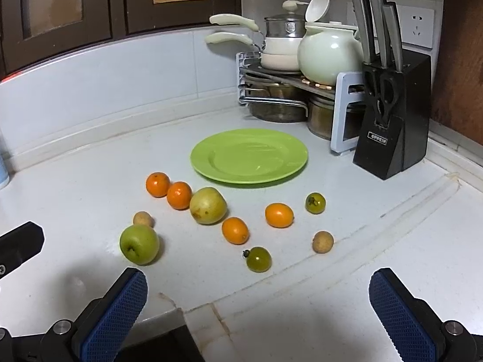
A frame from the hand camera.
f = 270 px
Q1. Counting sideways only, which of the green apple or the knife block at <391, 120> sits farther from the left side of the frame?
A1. the knife block

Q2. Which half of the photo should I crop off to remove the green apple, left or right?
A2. left

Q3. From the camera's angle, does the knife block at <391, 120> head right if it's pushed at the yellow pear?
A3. no

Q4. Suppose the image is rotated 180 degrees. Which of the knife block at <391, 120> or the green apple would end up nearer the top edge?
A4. the green apple

